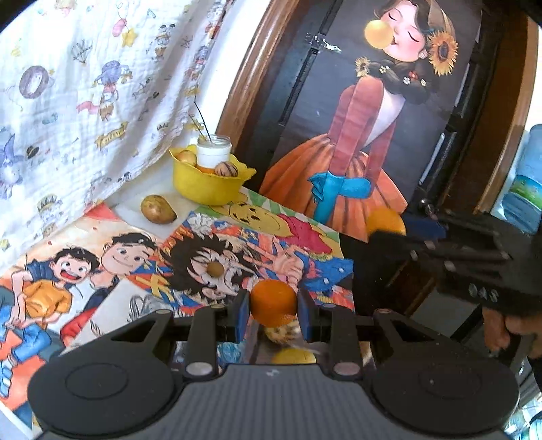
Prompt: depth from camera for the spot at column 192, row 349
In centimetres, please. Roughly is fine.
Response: Roughly 7 centimetres from the viewpoint.

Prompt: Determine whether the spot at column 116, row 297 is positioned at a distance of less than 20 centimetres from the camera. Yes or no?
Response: no

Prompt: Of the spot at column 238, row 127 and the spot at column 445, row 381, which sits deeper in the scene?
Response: The farther one is the spot at column 238, row 127.

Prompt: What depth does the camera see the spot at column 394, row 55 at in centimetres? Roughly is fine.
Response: Roughly 69 centimetres.

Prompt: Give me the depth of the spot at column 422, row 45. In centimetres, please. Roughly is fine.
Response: Around 65 centimetres.

